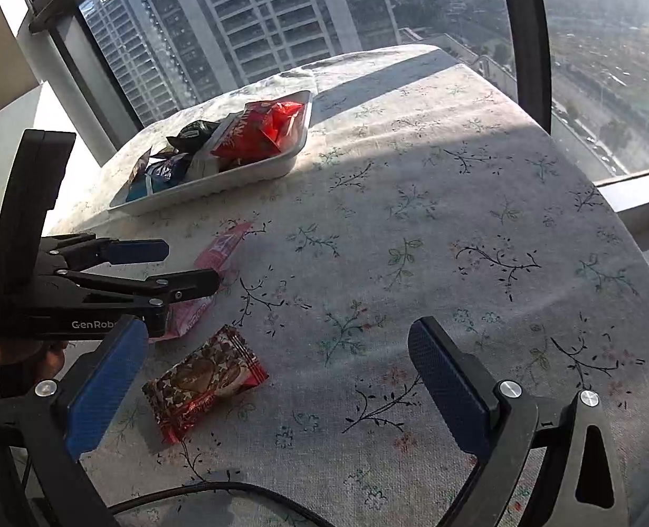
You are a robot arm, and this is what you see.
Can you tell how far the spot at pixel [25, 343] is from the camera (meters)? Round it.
approximately 0.11 m
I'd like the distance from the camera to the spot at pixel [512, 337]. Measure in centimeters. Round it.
approximately 15 cm
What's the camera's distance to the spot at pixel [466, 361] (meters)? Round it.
approximately 0.09 m
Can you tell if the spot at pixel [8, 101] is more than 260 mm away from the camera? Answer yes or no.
yes
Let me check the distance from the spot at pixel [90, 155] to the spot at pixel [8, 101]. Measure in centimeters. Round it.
approximately 34 cm
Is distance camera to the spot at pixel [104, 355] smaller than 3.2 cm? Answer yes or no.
no
